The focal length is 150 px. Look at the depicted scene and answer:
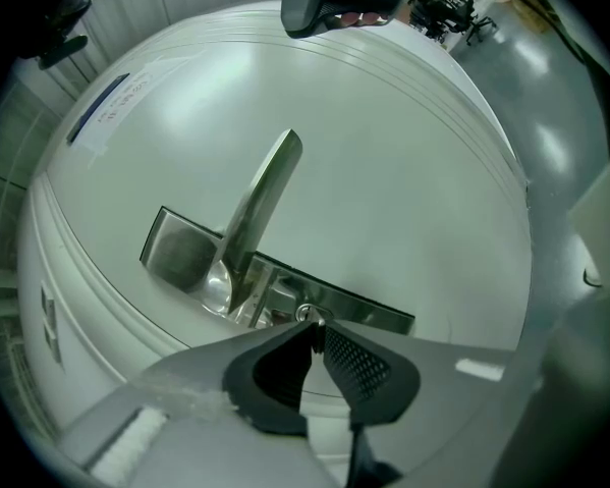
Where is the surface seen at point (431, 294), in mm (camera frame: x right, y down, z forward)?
(169, 70, 166)

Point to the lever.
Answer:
(263,197)

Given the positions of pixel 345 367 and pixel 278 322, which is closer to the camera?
pixel 345 367

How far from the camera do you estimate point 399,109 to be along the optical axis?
0.619 feet

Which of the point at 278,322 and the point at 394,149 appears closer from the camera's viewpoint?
the point at 278,322

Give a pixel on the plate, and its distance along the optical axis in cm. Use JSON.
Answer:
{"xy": [179, 252], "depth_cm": 13.3}

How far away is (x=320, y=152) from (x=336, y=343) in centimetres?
19.1

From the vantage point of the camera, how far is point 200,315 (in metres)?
0.131

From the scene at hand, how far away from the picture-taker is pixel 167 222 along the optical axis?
0.440 feet

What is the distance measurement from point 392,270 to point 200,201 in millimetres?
230

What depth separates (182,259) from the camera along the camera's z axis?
0.133m

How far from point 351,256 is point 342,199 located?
6.3 centimetres

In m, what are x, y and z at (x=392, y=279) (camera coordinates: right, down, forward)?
(0.100, 0.042, 0.160)

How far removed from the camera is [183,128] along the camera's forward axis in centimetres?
15.0

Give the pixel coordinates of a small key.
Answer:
(311, 316)

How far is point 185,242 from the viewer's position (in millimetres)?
135

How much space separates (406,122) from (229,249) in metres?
0.315

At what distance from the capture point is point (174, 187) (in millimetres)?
144

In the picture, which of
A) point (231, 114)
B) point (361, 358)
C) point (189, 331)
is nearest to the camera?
point (361, 358)

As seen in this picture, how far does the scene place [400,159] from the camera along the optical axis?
17.7 cm
